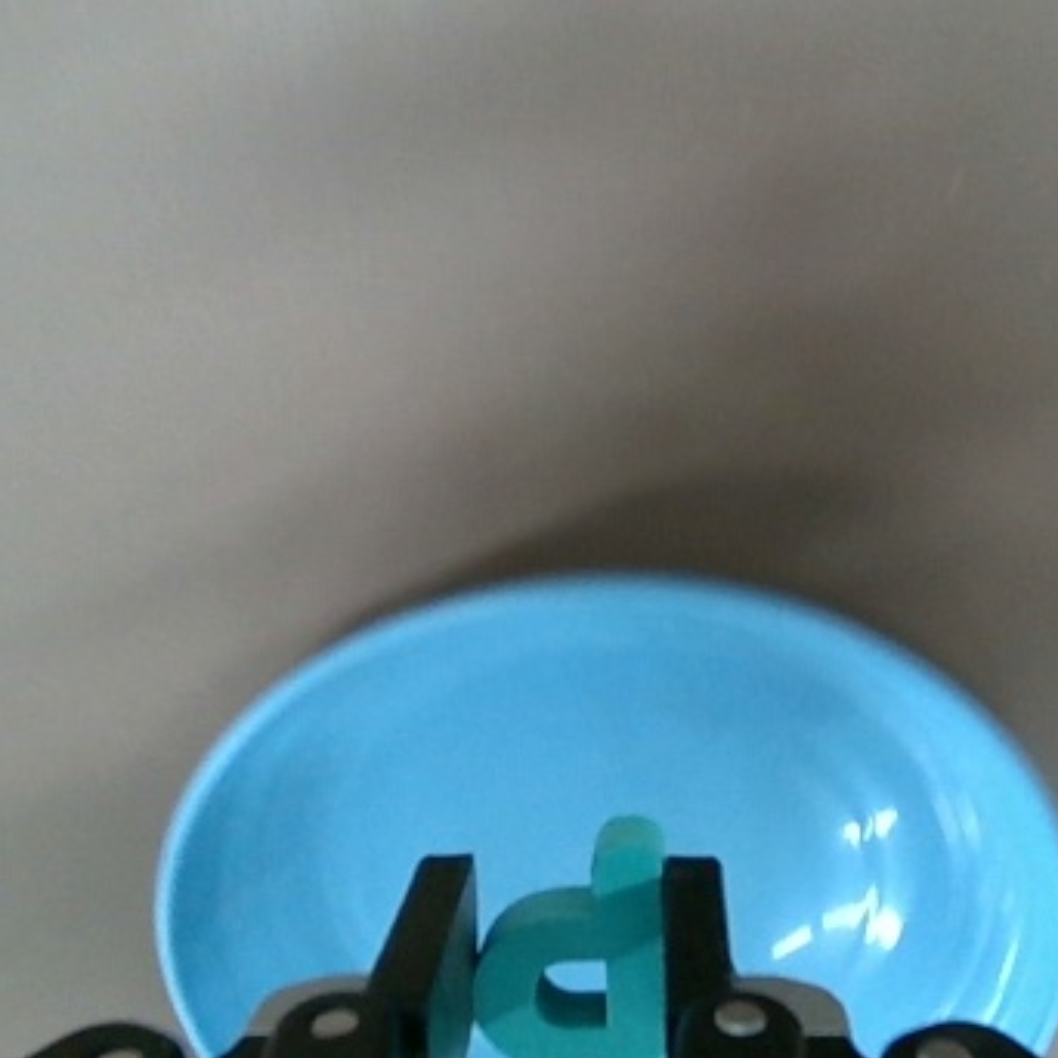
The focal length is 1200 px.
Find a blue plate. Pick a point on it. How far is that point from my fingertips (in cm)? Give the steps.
Where the fingertips would meet: pixel (565, 924), depth ~ 16.4 cm
Blue plate: pixel (883, 830), depth ~ 26.2 cm
Ahead = object depth - fingertip depth = 26.2 - 16.4 = 9.8 cm
Right of the fingertips ~ 6.3 cm
Down from the fingertips ~ 1.6 cm
Straight-line distance = sqrt(ahead**2 + right**2 + down**2) = sqrt(9.8**2 + 6.3**2 + 1.6**2) = 11.8 cm
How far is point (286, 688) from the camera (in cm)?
22.4
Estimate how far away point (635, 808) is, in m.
0.262
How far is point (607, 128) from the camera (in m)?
0.210
